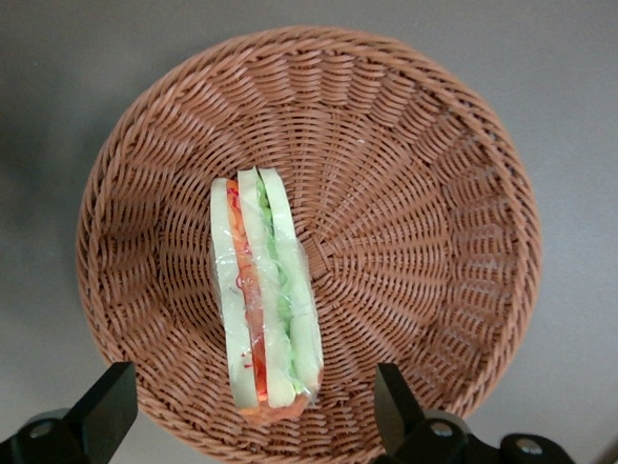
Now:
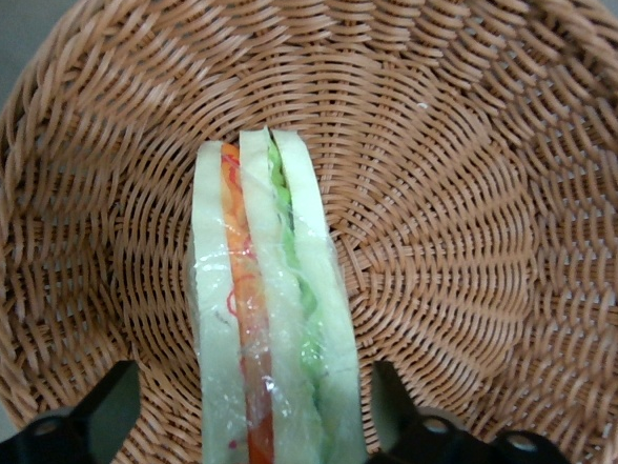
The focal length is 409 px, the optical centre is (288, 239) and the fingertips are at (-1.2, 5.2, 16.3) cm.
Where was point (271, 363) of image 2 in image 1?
[262, 314]
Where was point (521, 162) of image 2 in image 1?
[434, 174]
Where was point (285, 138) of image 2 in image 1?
[267, 174]
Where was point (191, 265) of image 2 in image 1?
[213, 261]
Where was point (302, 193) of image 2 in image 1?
[279, 211]
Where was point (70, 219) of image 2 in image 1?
[131, 236]
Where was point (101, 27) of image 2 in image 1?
[147, 119]
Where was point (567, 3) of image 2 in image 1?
[435, 82]
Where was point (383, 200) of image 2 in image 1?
[337, 208]
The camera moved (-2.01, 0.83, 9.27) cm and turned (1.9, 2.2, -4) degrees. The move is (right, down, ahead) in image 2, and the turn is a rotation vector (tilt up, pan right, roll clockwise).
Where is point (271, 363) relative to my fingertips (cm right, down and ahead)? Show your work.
Match in image 1: (262, 314)
Lens distortion: small
Corrected for the turn = (262, 314) rotated by (-1.9, -2.2, 4) degrees = (240, 326)
Disparity in y = 326 - 363 = -37 px
Pixels from centre = 326 - 239 = 87 px
Depth = (focal length * move down - pixels from centre * move ahead) / disparity = (409 * 0.83 - 87 * 9.27) / (-37) = (339.47 - 806.49) / (-37) = -467.02 / (-37) = 12.6 cm
Right of the camera = (x - centre x) * depth / focal length = (271 - 288) * 12.6 / 409 = -0.5 cm
Down from the camera = (y - centre y) * depth / focal length = (363 - 239) * 12.6 / 409 = 3.8 cm
Offset = (right, down, depth) - fingertips = (-0.5, 3.8, 12.6) - (-1.2, 5.2, 16.3) = (0.7, -1.4, -3.7) cm
Would closing now pinch that exact spot? no
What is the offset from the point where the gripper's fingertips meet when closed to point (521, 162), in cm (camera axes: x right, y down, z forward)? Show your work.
Match in image 1: (434, 174)
Lens distortion: small
Corrected for the turn = (434, 174) rotated by (-1.9, -2.2, 4) degrees = (420, 198)
Disparity in x = 420 - 521 = -101 px
Pixels from centre = 420 - 288 = 132 px
Depth = (focal length * move right - pixels from centre * move ahead) / disparity = (409 * (-2.01) - 132 * 9.27) / (-101) = (-822.09 - 1223.64) / (-101) = -2045.73 / (-101) = 20.3 cm
Right of the camera = (x - centre x) * depth / focal length = (521 - 288) * 20.3 / 409 = 11.6 cm
Down from the camera = (y - centre y) * depth / focal length = (162 - 239) * 20.3 / 409 = -3.8 cm
Offset = (right, down, depth) - fingertips = (11.6, -3.8, 20.3) - (-1.2, 5.2, 16.3) = (12.8, -9.0, 4.0) cm
Would closing now pinch that exact spot? no
